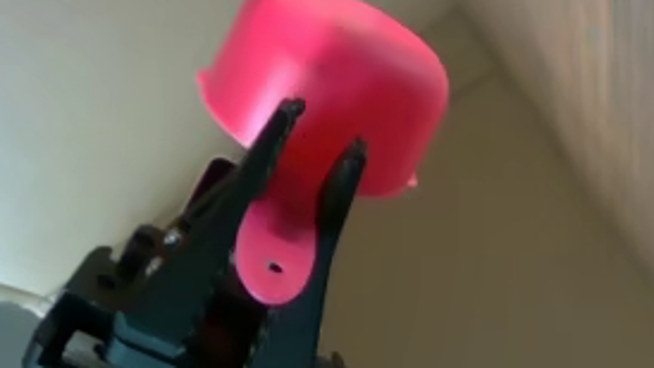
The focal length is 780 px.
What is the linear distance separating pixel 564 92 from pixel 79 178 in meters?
0.618

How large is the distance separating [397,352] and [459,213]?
20.0 centimetres

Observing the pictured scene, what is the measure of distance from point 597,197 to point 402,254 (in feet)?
0.867

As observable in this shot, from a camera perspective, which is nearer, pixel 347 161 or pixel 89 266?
pixel 347 161

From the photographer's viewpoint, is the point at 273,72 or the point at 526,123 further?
the point at 526,123

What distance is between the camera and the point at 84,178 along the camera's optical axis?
40.45 inches

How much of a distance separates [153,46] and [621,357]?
0.658 m

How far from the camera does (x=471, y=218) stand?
3.327 feet

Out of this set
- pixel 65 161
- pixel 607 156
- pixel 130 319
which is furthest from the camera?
pixel 65 161

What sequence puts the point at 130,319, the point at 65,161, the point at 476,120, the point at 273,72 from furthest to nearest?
1. the point at 476,120
2. the point at 65,161
3. the point at 273,72
4. the point at 130,319

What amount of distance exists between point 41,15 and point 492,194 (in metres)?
0.577

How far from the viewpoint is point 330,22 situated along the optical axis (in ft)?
0.825

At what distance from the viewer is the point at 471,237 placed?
100.7 cm

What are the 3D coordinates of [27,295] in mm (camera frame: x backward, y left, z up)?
(-1208, 457, -172)

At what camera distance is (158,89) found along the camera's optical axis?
37.47 inches

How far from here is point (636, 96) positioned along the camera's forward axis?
52.0 cm

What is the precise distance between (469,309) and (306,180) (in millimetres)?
785

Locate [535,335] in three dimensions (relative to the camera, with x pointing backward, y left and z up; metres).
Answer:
(-0.945, -0.262, -0.190)

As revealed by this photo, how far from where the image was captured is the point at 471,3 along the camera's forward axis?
96.9 centimetres

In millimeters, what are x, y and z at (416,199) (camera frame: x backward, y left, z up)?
(-1048, -124, -22)

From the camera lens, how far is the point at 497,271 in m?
0.983

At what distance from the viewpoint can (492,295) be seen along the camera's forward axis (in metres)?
0.977

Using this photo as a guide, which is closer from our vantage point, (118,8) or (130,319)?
(130,319)
